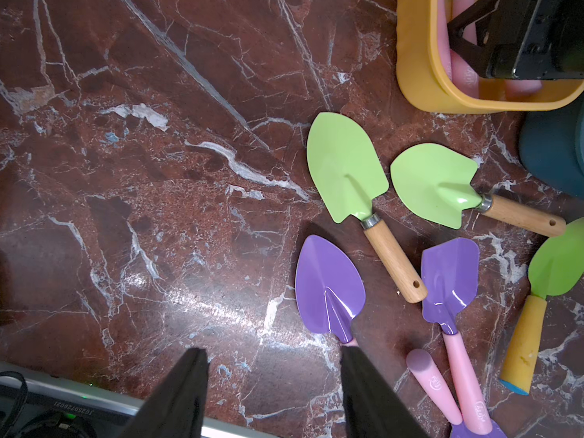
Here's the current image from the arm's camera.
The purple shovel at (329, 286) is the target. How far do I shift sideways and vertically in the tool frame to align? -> It's 5.7 centimetres right and 9.4 centimetres down.
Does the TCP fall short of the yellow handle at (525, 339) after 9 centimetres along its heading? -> yes
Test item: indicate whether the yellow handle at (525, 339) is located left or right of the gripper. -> It's right for the yellow handle at (525, 339).
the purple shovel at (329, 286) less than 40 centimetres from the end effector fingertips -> yes
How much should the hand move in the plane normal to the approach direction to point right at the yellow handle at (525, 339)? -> You'd move 28.0 centimetres right and 16.3 centimetres down.
